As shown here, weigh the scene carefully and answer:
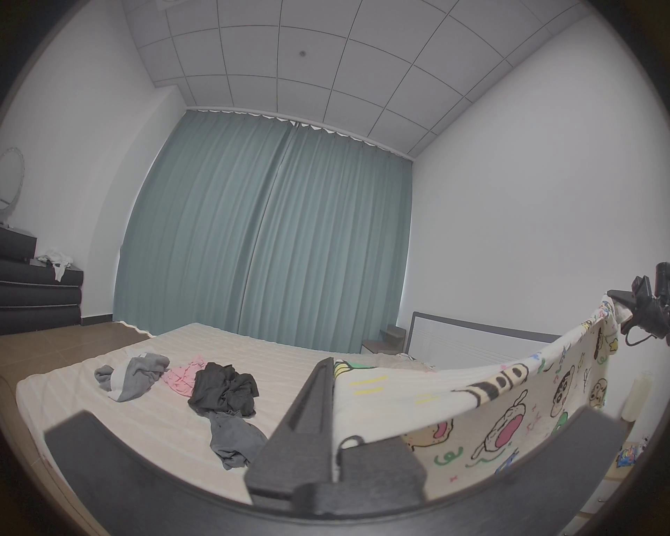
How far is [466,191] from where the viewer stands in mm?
1260

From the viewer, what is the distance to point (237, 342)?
116.6 centimetres

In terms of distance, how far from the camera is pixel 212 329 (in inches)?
49.78

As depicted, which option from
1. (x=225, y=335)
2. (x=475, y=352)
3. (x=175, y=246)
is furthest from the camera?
(x=175, y=246)

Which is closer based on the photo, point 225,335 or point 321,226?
point 225,335

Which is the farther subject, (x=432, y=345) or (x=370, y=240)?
(x=370, y=240)

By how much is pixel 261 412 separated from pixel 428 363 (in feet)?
4.165

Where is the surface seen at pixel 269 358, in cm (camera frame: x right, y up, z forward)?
(-42.1, -58.8, 105.6)

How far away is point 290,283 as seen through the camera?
1.755 metres

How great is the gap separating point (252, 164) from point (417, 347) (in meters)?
2.519

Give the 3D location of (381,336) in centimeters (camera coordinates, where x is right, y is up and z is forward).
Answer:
(54.0, -77.7, 194.6)

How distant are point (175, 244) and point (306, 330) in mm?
1661

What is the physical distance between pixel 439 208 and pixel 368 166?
1021 mm

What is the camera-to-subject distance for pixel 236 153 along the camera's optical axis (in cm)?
171.0

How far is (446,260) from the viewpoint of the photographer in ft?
4.636

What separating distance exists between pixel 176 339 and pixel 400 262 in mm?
2183

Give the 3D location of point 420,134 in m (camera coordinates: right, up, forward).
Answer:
(1.062, 1.638, 1.782)

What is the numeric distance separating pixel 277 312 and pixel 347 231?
110.4 centimetres

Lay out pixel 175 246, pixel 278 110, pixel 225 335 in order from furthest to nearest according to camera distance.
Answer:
pixel 278 110 > pixel 175 246 > pixel 225 335

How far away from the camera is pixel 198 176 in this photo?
1.598 m

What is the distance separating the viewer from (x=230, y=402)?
1.553ft

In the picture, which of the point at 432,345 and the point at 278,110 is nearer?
the point at 432,345

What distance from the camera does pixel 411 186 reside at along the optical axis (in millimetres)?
2195
